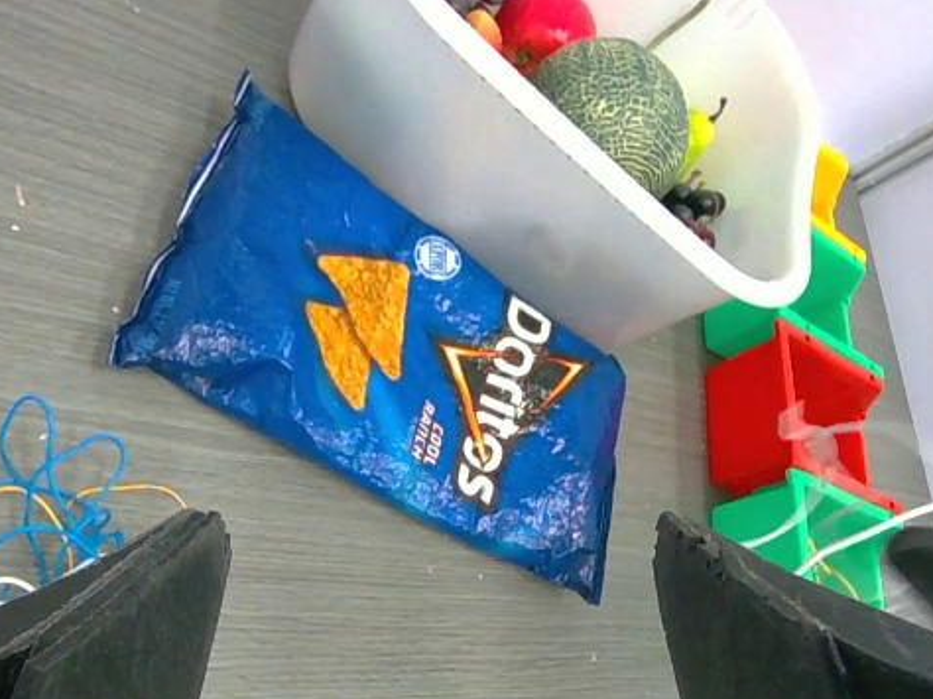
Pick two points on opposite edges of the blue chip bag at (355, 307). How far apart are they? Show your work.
Actual size ≈ 28.4 cm
Endpoints: (179, 219), (615, 438)
Size in the image = √((615 - 179)² + (438 - 219)²) = 488 px
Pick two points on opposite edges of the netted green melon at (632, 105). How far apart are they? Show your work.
Actual size ≈ 9.9 cm
Endpoints: (569, 46), (684, 154)
Size in the image = √((684 - 569)² + (154 - 46)²) = 158 px
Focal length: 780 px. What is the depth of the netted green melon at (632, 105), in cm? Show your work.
Distance from the camera = focal length × actual size / size in the image = 780 × 9.9 / 158 = 48.9 cm
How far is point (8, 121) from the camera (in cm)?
36.7
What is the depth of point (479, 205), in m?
0.438
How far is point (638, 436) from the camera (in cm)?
56.1
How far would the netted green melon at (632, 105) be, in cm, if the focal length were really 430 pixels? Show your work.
Distance from the camera = focal length × actual size / size in the image = 430 × 9.9 / 158 = 26.9 cm
